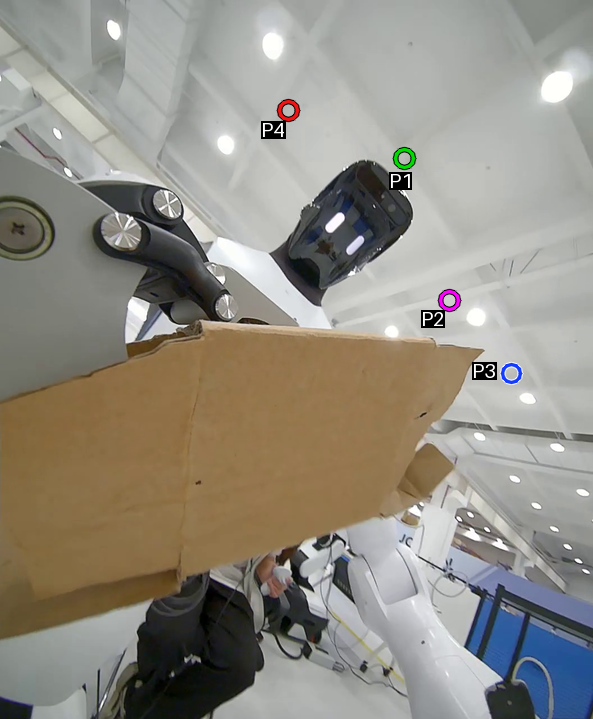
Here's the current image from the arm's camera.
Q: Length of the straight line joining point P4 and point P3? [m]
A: 4.52m
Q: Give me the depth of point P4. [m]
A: 3.23m
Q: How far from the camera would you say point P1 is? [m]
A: 2.97m
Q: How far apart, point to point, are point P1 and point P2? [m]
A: 1.73m
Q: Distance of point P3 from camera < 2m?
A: no
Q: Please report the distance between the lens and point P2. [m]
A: 3.39m
